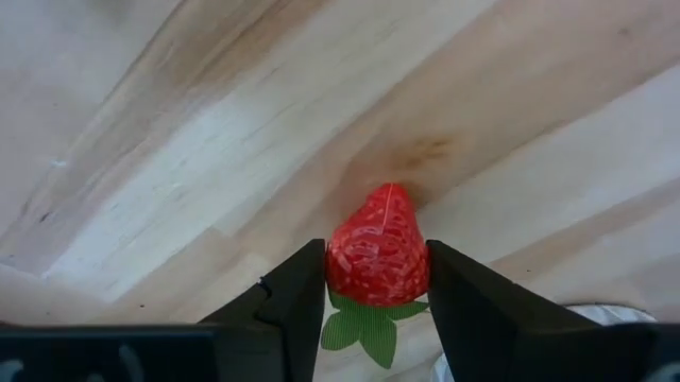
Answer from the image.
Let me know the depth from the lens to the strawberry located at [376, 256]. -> 0.085 meters or so.
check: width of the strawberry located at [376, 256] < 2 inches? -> Yes
